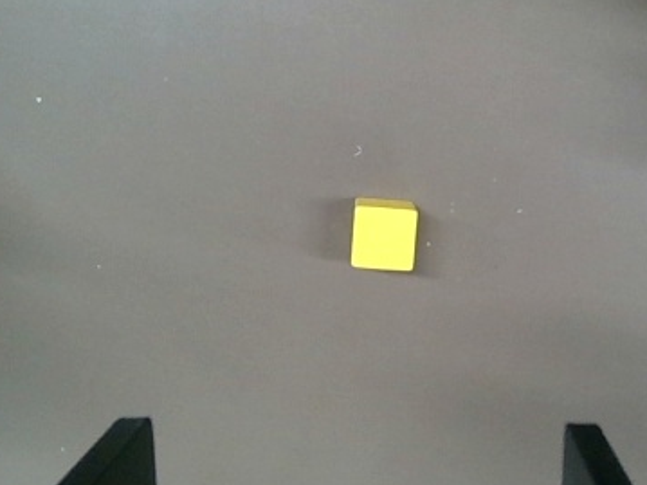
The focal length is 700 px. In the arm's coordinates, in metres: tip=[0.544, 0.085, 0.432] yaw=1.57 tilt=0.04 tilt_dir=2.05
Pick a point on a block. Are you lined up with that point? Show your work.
Block: at (382, 237)
Going straight down, the gripper lands at: (376, 214)
Offset right in the image ≈ 0.004 m
Offset up in the image ≈ -0.018 m
Image right, in the arm's axes = (cos(yaw), sin(yaw)) = (cos(1.57), sin(1.57)) = (0.001, 1.000)
Image up, in the arm's axes = (-sin(yaw), cos(yaw)) = (-1.000, 0.001)
Move = offset right * image right + offset up * image up = 0.004 * (0.001, 1.000) + (-0.018) * (-1.000, 0.001) = (0.018, 0.004) m
New position = tip + move = (0.544, 0.085) + (0.018, 0.004) = (0.562, 0.089) m
Length of the move = sqrt(0.018^2 + 0.004^2) = 0.018 m
Lined up (within 0.02 m)? 0.018 < 0.02, so yes
